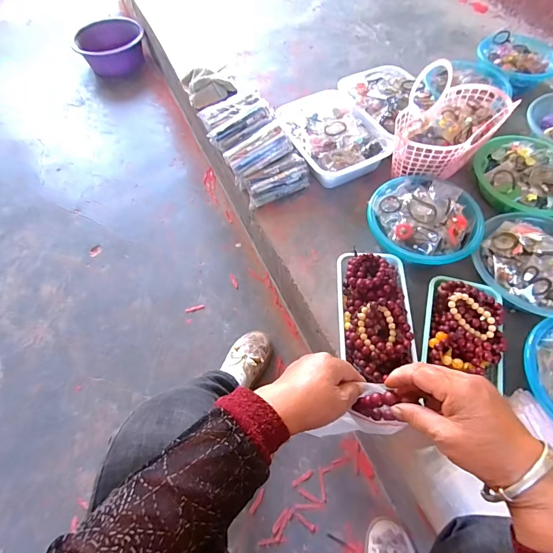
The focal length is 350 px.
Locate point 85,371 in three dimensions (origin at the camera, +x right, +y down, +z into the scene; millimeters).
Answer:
(-463, 231, 836)

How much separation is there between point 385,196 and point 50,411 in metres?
0.892

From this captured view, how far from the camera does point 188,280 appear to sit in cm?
94.0

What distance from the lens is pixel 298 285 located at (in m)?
0.728

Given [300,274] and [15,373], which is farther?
[15,373]

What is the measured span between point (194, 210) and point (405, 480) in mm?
863

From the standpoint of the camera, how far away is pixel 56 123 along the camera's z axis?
1284 mm

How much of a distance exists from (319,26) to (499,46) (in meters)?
0.600

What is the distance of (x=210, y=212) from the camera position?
3.443ft

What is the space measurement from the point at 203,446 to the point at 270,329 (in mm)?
599

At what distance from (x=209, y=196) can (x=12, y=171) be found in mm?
652

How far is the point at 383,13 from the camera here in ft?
4.307

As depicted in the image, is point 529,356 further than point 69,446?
No

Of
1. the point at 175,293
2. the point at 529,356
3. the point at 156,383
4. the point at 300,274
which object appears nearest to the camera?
the point at 529,356

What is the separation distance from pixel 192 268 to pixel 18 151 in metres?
0.809

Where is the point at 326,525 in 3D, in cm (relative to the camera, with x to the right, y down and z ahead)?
(9.7, 48.9, 67.7)

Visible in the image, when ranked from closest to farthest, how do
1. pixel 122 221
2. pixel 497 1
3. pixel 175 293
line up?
pixel 175 293
pixel 122 221
pixel 497 1

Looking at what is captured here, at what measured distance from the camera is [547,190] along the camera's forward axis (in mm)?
747

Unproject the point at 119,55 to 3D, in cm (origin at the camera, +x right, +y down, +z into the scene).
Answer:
(-64.3, -90.3, 141.2)

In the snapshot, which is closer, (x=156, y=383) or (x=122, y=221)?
(x=156, y=383)

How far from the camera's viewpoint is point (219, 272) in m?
0.955

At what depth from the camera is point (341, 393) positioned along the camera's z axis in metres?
0.327

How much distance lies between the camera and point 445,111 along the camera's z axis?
784mm
